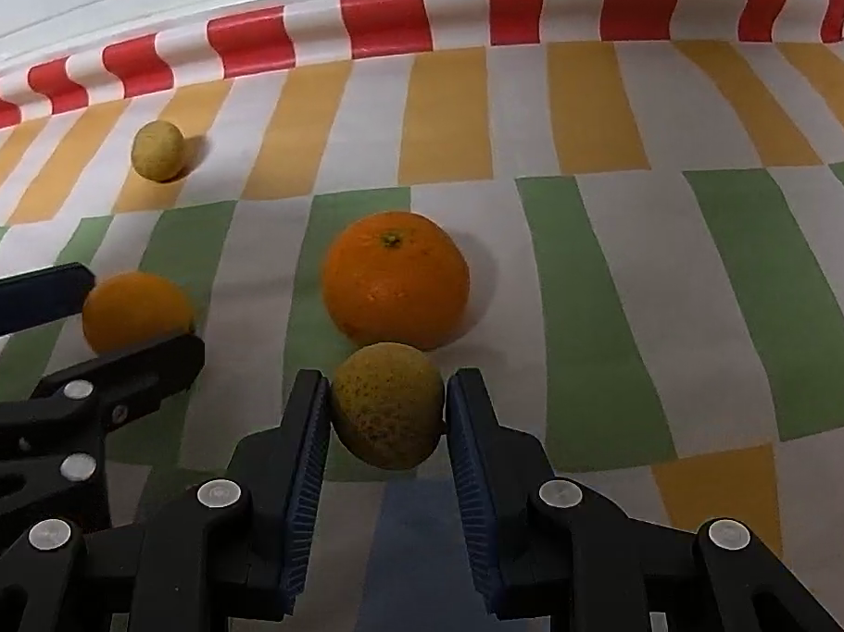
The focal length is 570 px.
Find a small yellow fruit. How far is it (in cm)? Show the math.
Pixel: (386, 387)
Opposite edges: (387, 343), (387, 468)
Size in pixels = 468 - 343 = 125 px
Real size ~ 2.6 cm
Distance from the camera = focal length * real size / size in pixels = 570 * 2.6 / 125 = 11.9 cm
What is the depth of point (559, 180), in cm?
21.0
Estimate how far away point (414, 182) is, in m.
0.222
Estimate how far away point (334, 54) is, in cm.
30.0
